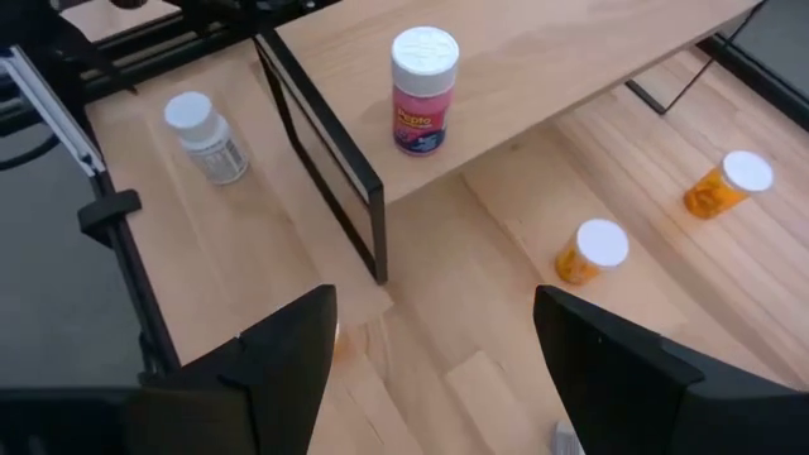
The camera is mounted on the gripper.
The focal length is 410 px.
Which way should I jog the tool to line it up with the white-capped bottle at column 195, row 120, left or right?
left
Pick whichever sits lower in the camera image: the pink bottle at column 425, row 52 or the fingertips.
the fingertips
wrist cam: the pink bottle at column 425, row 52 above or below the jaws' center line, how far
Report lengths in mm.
up 69 mm
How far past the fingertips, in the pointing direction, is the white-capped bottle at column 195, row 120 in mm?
287 mm
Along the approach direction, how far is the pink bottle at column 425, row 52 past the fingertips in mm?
155 mm
